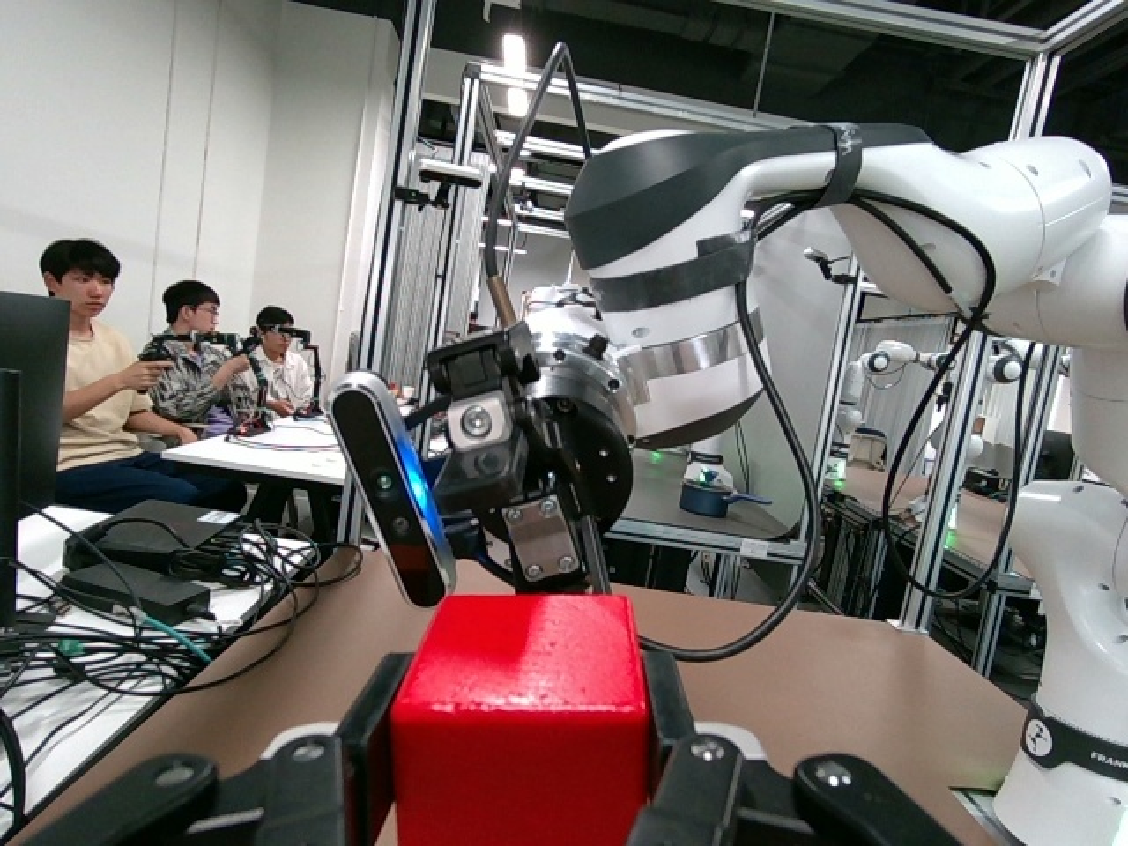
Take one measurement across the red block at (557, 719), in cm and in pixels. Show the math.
Actual span ≈ 4.7 cm
Opposite edges: (390, 719), (651, 719)
Apparent span = 651 − 390 = 261 px
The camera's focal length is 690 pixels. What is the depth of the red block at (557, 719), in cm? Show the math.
Distance = focal length × actual span / apparent span = 690 × 4.7 / 261 = 12.4 cm
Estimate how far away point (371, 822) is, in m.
0.12
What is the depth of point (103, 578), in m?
0.94
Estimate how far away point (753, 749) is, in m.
0.12
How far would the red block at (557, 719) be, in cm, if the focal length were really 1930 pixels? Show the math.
Distance = focal length × actual span / apparent span = 1930 × 4.7 / 261 = 34.8 cm
